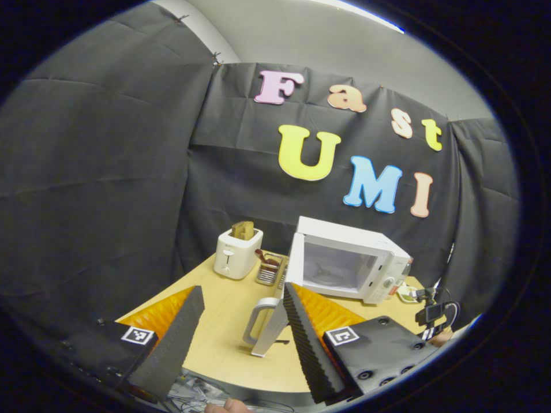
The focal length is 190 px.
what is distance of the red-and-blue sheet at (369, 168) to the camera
I'd need a view that shows the red-and-blue sheet, and this one doesn't.
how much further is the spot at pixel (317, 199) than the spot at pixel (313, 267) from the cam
0.336 m
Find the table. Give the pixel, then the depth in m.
(232, 344), 0.314 m
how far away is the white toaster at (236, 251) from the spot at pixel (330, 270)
0.388 m
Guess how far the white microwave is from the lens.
0.677 m
